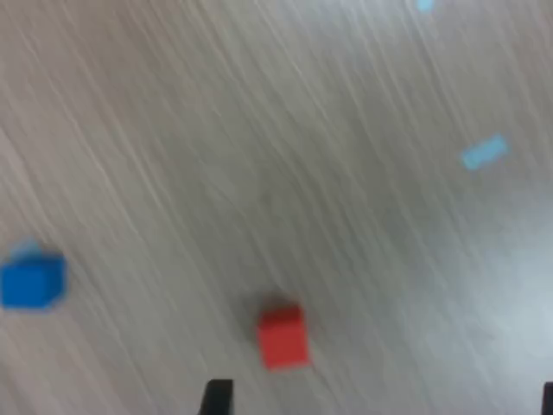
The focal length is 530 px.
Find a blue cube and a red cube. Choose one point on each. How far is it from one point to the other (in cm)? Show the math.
Blue cube: pixel (32, 279), depth ≈ 28.5 cm
Red cube: pixel (282, 335), depth ≈ 28.8 cm
Gap across the image ≈ 13.8 cm
Depth gap = 28.8 - 28.5 = 0.3 cm
Total distance = √(gap across the image² + depth gap²) = √(13.8² + 0.3²) = 13.8 cm
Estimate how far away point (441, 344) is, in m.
0.31
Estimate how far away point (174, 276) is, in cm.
30.9
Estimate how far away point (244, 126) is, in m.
0.29
